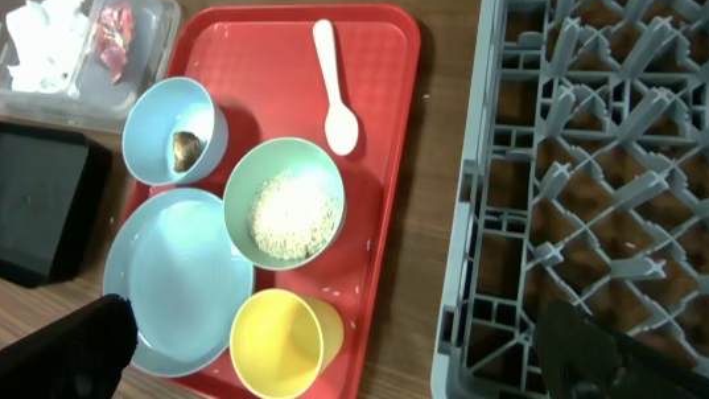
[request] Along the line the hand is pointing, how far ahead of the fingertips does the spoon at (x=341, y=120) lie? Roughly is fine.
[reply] 33 centimeters.
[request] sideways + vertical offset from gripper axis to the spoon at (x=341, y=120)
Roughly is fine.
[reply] 1 centimeter right / 7 centimeters down.
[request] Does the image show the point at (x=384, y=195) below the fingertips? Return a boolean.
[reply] False.
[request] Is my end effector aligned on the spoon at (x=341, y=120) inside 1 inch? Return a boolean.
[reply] False
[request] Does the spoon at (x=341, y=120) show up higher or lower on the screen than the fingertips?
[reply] In the picture, the spoon at (x=341, y=120) appears higher than the fingertips.
